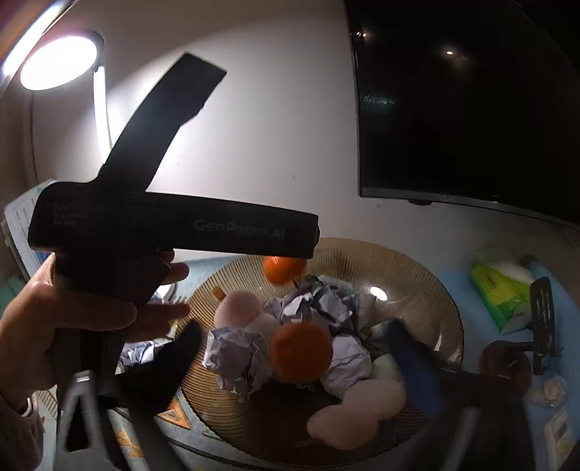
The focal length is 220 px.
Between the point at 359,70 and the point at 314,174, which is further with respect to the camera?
the point at 314,174

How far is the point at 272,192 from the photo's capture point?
0.32 m

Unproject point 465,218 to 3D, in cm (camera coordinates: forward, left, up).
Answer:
(28.7, -29.1, 6.5)

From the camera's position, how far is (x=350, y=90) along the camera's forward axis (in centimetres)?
23.1

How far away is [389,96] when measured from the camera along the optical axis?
0.15m

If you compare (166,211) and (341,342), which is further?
(341,342)

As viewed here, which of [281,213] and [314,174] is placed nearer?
[281,213]

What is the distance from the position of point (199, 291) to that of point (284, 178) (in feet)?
0.64

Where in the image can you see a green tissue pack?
[500, 294]

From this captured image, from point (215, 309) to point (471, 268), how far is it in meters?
0.41

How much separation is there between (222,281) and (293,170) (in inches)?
7.03

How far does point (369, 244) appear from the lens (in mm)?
279

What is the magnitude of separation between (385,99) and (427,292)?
193 mm

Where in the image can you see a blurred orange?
(301,350)

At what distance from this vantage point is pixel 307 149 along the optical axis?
11.10 inches

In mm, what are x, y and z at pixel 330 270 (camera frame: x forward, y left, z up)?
(299, -53, -19)

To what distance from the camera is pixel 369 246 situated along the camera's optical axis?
0.913 feet

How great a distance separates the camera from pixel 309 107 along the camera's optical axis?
252 millimetres

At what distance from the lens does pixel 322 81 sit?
0.23 meters

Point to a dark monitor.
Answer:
[467, 97]
